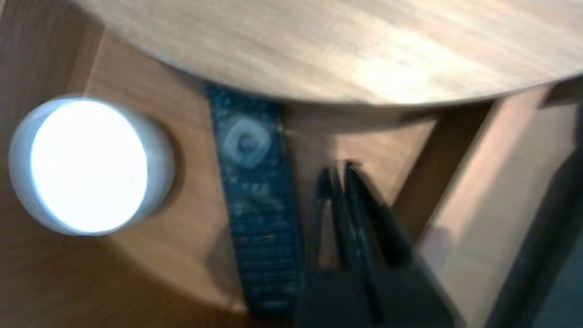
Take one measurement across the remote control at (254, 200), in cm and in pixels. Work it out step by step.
Real span: about 4.4 cm
Opposite edges: (227, 205), (294, 194)
Span in pixels = sqrt((294 - 227)^2 + (205 - 194)^2) = 68 px
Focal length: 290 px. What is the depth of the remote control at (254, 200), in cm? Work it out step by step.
Depth = focal length * real span / span in pixels = 290 * 4.4 / 68 = 18.8 cm
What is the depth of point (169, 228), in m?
0.215
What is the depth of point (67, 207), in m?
0.166
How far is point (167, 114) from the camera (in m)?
0.205
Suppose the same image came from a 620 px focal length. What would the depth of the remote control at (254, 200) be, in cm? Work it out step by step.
Depth = focal length * real span / span in pixels = 620 * 4.4 / 68 = 40.1 cm
